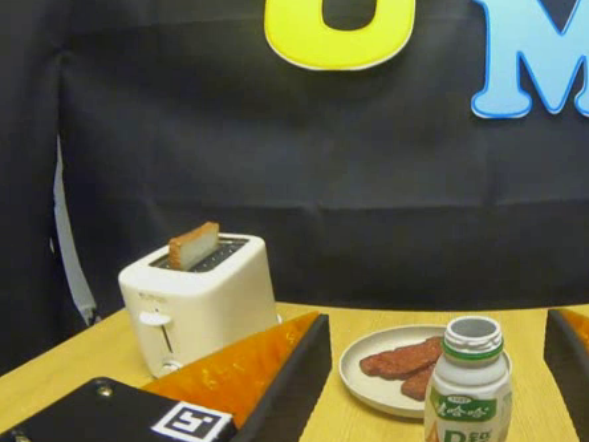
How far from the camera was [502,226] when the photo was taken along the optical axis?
0.649 m

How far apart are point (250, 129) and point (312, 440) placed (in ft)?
1.769

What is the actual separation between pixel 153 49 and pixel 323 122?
366 mm

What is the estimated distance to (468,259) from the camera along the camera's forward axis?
0.673 meters

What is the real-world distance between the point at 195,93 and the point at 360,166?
0.323m

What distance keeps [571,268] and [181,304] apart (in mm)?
621

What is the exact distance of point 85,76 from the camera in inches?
30.14

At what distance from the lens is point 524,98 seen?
59.9cm

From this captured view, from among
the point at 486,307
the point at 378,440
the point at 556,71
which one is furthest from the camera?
the point at 486,307

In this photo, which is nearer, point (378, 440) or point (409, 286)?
point (378, 440)

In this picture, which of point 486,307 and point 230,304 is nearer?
point 230,304

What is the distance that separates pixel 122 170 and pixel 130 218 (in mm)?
100

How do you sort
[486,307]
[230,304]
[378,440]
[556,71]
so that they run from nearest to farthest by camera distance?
[378,440], [230,304], [556,71], [486,307]

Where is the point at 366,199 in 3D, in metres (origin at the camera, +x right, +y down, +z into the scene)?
(0.116, -0.039, 0.690)

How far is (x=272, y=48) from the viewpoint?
2.223ft

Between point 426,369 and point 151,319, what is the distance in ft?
0.920

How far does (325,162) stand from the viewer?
69.4 cm

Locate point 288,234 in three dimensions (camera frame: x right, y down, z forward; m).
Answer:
(-0.011, 0.026, 0.732)

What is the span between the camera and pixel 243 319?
0.473m

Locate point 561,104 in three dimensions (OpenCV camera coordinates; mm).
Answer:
(429, -214, 583)

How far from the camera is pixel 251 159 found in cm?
72.0

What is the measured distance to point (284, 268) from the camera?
74.6cm

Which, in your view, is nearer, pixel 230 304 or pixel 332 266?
pixel 230 304
